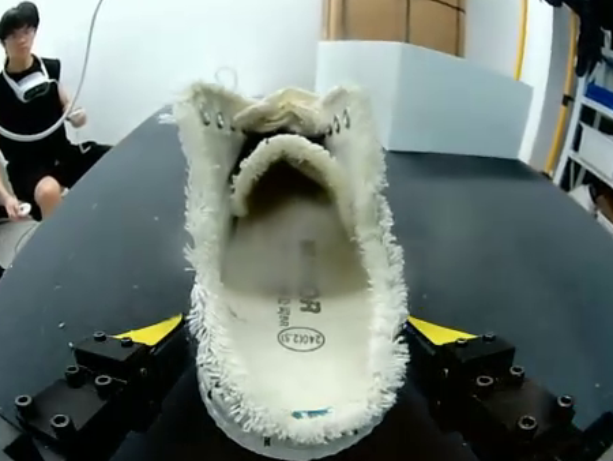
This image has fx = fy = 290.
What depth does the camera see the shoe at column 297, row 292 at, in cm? 11.7 centimeters.
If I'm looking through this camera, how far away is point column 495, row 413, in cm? 4.6 centimeters.
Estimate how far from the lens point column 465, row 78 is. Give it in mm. 304 millimeters.
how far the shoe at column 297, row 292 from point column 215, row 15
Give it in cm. 150.5 centimeters.
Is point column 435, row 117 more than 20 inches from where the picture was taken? Nope.
